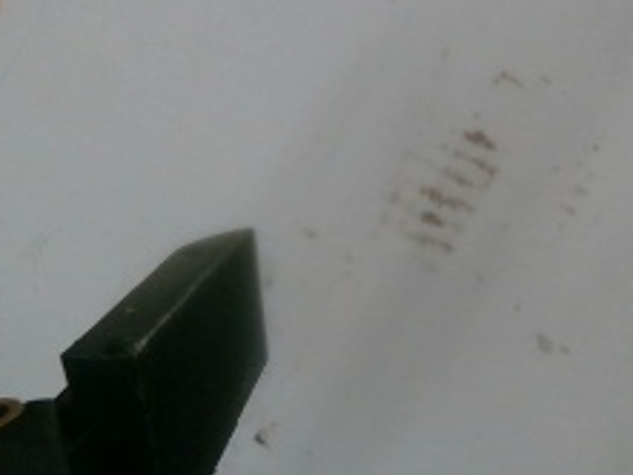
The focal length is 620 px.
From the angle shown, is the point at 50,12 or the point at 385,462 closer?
the point at 385,462

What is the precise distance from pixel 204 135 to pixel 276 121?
3.8cm

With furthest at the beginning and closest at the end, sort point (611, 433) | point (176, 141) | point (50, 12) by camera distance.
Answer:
point (50, 12)
point (176, 141)
point (611, 433)

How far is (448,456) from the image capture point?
0.283 metres

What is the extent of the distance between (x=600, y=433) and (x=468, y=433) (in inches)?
2.39

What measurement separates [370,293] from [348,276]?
0.014 m

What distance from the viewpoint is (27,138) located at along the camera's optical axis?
1.168 ft

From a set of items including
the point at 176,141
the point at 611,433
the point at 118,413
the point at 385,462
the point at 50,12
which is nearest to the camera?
the point at 118,413

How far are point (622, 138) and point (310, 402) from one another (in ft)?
0.642

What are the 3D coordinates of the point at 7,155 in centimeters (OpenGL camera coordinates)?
(-15.9, 4.3, -35.8)

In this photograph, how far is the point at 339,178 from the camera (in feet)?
1.015

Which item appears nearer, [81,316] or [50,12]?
[81,316]

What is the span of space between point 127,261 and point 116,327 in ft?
0.871

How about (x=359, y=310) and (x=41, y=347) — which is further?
(x=41, y=347)

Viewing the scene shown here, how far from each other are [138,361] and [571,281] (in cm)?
24.5

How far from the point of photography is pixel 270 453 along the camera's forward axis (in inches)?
12.03

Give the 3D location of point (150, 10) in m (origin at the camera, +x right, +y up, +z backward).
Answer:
(-0.084, 0.119, -0.345)

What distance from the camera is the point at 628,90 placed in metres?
0.276

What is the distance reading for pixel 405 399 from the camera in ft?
0.954

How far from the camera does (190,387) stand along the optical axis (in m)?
0.083

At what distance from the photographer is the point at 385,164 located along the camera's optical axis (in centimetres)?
30.4

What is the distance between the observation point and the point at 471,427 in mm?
281

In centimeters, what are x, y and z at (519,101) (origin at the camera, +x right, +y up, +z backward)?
(9.9, 6.6, -28.9)
